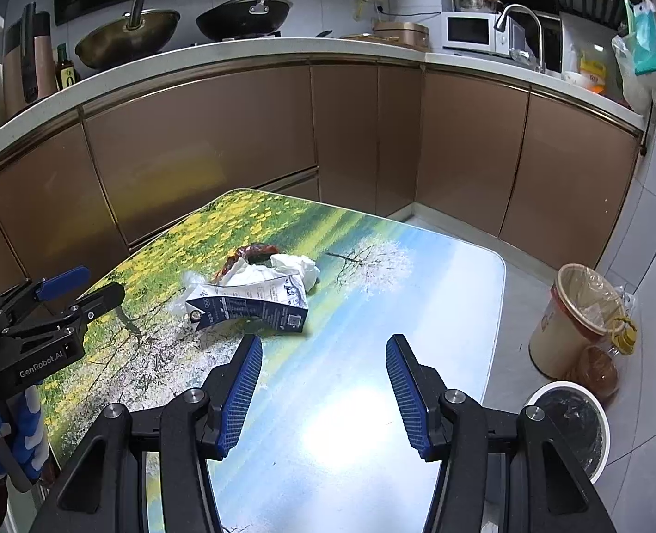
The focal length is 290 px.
Between the spot at pixel x=276, y=216 and the spot at pixel x=370, y=300, the one lying at greater depth is the spot at pixel x=276, y=216.
Seen from the camera, the spot at pixel x=328, y=468 lies at a depth of 19.5 cm.
Looking through the camera, the spot at pixel x=473, y=52 is about 108.6 cm away.
The spot at pixel x=151, y=390 lies at roughly 24.8 cm from the camera.
From where the picture was taken, the spot at pixel x=302, y=317 is about 29.7 cm away.
The distance separating the spot at pixel x=302, y=317 and the spot at pixel x=442, y=389 is roughly 22.5 cm.
